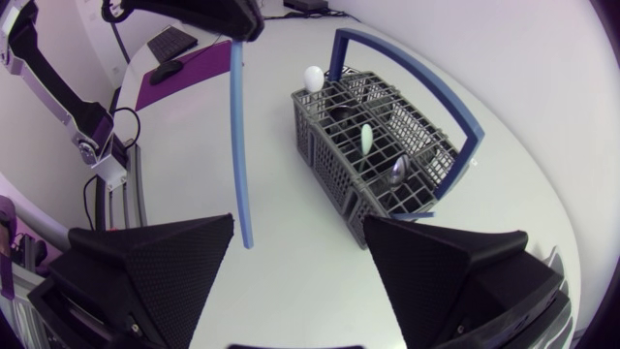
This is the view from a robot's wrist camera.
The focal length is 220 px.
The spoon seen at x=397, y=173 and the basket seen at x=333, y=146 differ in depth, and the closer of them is the spoon.
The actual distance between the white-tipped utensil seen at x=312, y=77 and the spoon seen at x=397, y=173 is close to 17 centimetres.
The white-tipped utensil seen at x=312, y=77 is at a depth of 28 centimetres.
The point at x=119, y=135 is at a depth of 44 centimetres.
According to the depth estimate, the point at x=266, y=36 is 69 centimetres from the camera.
